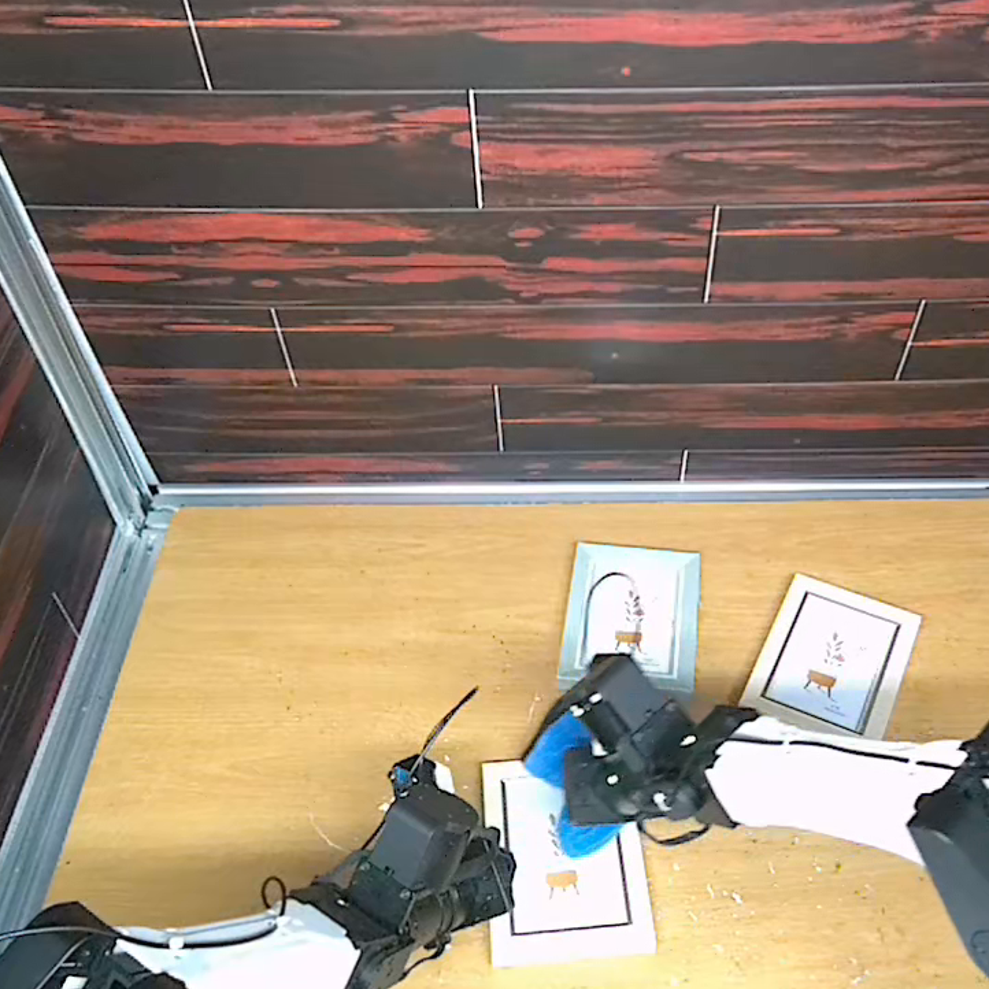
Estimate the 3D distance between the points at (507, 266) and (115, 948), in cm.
72.8
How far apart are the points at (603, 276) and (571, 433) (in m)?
0.22
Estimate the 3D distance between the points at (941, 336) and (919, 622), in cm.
31.0
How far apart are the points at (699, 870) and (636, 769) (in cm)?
21.0
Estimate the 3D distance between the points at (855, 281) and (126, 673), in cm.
87.0
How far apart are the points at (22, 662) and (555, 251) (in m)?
0.69
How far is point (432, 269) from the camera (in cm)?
100.5
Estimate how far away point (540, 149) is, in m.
0.90
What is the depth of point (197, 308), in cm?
105.5
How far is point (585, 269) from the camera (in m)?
1.01
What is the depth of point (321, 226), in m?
0.97
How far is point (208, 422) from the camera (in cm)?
118.8
